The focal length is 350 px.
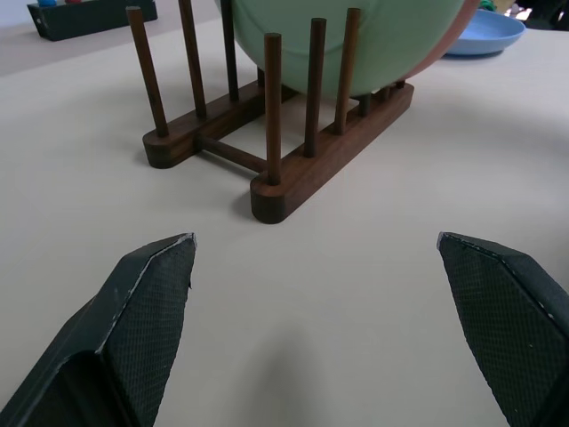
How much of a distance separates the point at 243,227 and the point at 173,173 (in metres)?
0.075

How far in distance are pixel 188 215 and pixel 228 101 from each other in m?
0.132

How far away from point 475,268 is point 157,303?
74 mm

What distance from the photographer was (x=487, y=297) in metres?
0.079

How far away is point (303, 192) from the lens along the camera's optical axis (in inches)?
8.55

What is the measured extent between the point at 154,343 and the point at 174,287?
0.054ft

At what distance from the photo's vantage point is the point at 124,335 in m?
0.061

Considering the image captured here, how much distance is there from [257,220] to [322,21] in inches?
4.49

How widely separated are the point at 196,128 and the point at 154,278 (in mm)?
209

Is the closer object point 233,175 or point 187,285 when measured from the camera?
point 187,285

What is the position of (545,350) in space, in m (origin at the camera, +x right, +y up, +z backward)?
(0.046, -0.024, -0.061)

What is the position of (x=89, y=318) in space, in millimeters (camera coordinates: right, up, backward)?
(-34, -18, -61)

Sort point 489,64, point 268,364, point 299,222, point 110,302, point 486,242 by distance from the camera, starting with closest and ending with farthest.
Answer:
point 110,302 < point 486,242 < point 268,364 < point 299,222 < point 489,64

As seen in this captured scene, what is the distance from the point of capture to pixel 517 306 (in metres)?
0.068

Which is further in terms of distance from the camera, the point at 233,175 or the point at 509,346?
the point at 233,175

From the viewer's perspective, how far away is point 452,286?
97mm

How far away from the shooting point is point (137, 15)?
0.204 m

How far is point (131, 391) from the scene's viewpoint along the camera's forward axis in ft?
0.204

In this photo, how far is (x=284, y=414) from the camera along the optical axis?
12.4cm

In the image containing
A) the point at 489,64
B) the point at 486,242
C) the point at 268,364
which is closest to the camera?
the point at 486,242

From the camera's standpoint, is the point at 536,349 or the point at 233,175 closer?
the point at 536,349

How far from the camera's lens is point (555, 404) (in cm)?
6.2

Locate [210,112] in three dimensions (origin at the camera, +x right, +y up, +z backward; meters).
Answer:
(-0.060, 0.082, -0.285)
